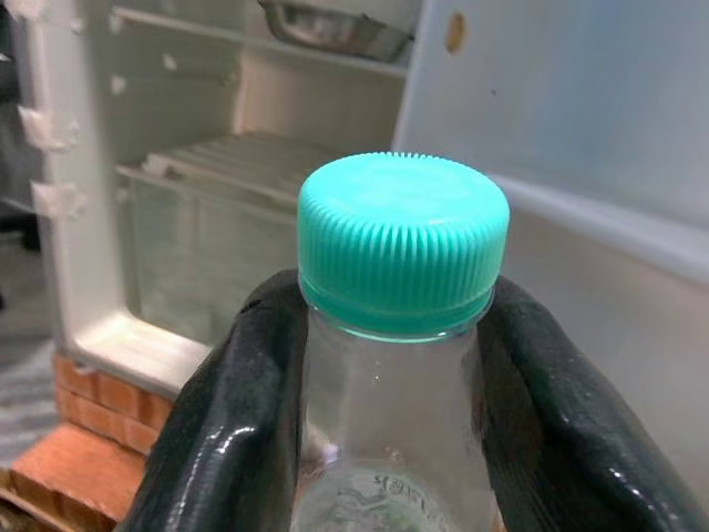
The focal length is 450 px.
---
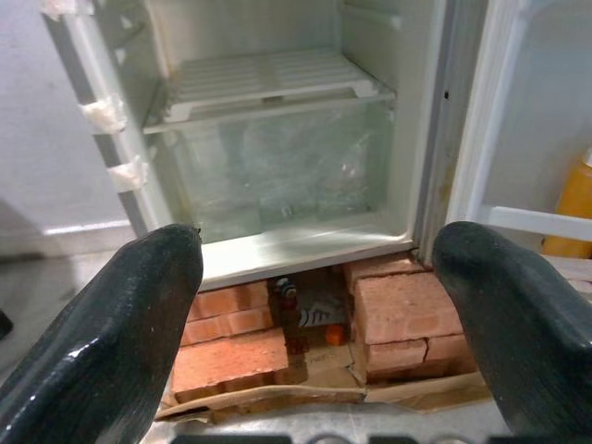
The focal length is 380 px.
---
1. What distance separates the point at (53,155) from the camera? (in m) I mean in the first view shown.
about 0.461 m
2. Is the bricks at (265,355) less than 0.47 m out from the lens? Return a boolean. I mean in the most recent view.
false
